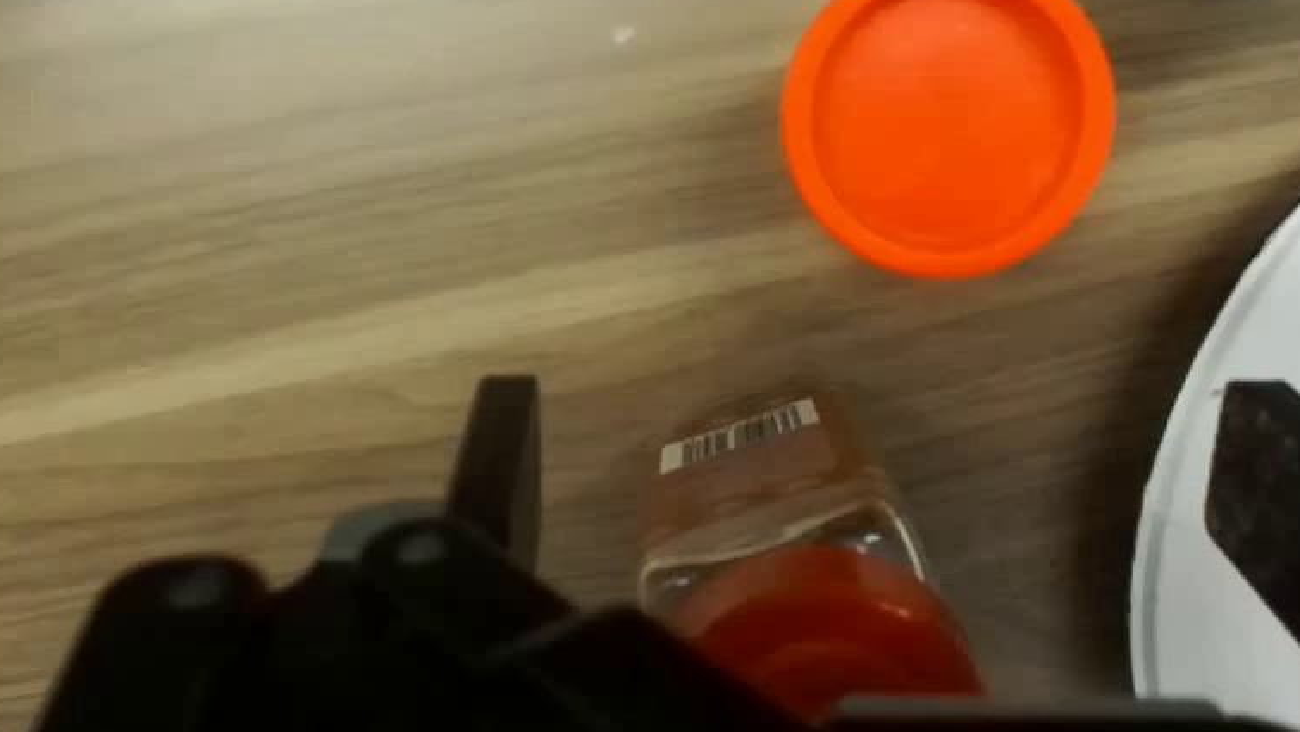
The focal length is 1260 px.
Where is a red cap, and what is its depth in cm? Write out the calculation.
Pixel: (947, 92)
Edges: (782, 114), (1114, 114)
Span in pixels = 1114 - 782 = 332 px
Actual span ≈ 5.1 cm
Distance from the camera = focal length × actual span / span in pixels = 1260 × 5.1 / 332 = 19.4 cm
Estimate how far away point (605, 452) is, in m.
0.262
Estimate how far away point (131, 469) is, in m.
0.268
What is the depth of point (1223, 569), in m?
0.239
